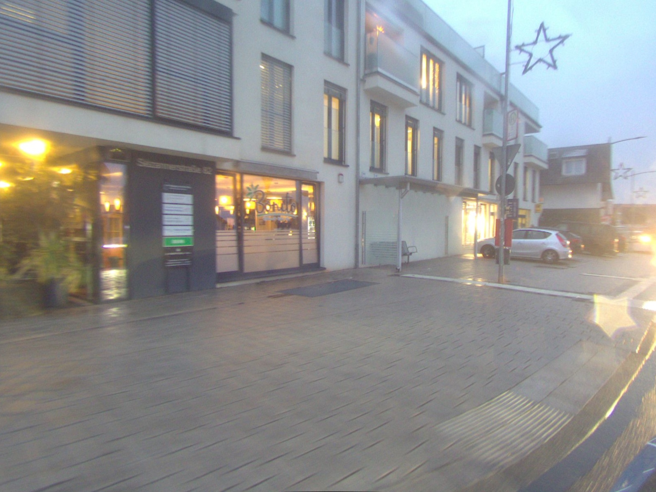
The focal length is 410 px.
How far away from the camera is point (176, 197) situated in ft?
29.0

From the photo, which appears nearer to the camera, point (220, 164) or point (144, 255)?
point (144, 255)

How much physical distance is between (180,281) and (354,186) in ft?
22.4

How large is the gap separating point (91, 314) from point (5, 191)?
3331 millimetres

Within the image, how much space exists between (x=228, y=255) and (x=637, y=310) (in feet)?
28.5

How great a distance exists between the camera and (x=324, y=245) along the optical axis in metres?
12.8

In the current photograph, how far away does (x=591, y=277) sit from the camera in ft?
40.4

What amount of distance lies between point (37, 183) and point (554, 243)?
59.9 ft

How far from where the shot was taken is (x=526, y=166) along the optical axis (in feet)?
96.7

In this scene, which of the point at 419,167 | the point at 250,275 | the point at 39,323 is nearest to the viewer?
the point at 39,323

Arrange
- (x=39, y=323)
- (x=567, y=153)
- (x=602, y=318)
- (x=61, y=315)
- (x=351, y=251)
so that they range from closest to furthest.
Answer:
(x=39, y=323) < (x=602, y=318) < (x=61, y=315) < (x=351, y=251) < (x=567, y=153)

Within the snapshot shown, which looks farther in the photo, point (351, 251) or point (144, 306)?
point (351, 251)

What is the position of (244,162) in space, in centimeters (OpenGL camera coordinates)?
(-205, 196, -995)

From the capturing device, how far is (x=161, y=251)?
8.67 metres

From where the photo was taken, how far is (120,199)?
8196 millimetres

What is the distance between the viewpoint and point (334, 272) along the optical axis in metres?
12.8

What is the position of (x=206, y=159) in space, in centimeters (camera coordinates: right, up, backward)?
(-280, 192, -937)

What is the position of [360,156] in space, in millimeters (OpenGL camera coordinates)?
(1089, 2915, -13793)

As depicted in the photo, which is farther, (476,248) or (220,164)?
(476,248)

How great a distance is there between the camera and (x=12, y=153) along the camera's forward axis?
8858 millimetres

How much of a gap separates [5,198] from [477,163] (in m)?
21.3

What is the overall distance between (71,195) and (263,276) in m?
4.78

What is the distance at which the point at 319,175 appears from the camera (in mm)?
12403
